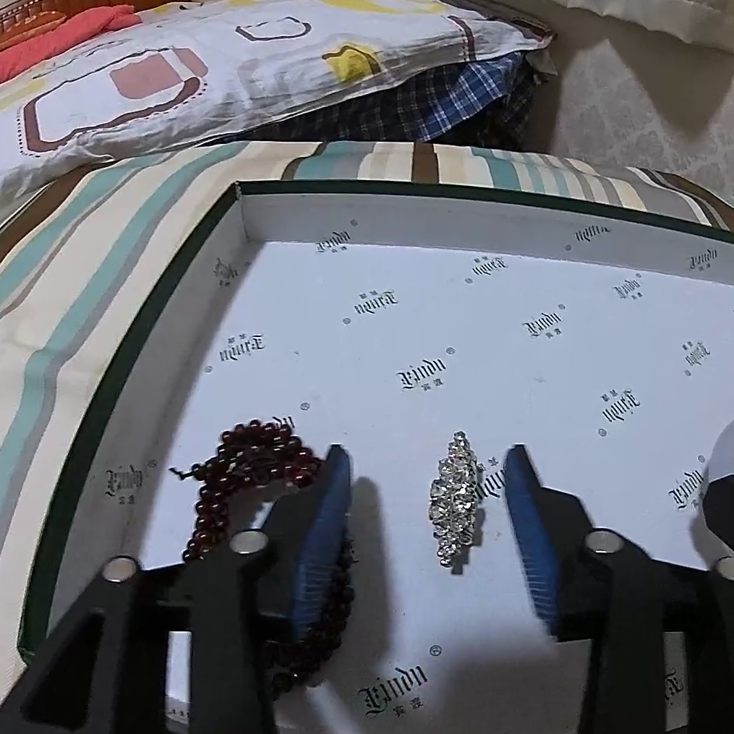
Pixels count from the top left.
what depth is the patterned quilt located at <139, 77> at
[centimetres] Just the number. 41.3
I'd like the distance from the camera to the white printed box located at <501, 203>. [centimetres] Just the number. 19.9
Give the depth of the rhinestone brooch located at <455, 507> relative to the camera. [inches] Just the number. 5.0
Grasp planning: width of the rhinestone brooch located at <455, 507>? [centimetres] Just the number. 1.5
